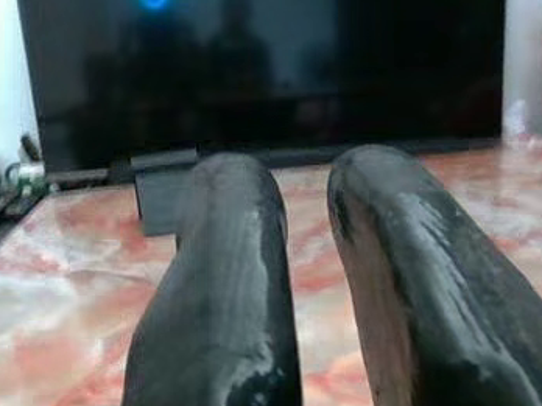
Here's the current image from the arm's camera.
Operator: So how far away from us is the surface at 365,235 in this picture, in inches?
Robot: 3.2 in
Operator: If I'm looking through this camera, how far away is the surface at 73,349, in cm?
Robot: 40.2 cm
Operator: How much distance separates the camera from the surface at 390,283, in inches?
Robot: 2.8 in
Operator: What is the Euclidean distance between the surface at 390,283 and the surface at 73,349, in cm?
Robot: 37.2 cm
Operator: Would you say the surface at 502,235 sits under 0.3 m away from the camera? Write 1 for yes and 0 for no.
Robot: 0
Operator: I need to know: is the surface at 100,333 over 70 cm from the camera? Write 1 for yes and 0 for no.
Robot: 0
